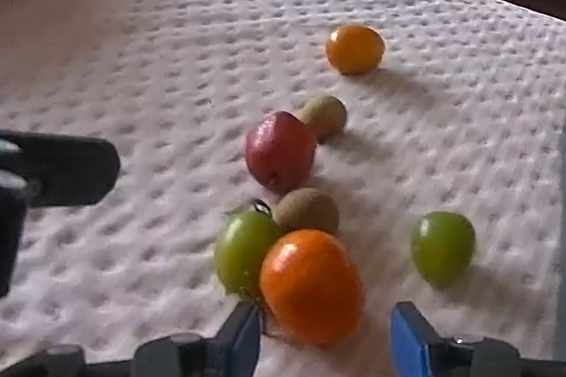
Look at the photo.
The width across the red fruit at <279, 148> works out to 3 cm.
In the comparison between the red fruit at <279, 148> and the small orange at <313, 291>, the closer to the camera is the small orange.
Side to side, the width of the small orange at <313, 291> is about 3 cm.
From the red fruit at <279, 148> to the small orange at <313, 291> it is 9 cm.
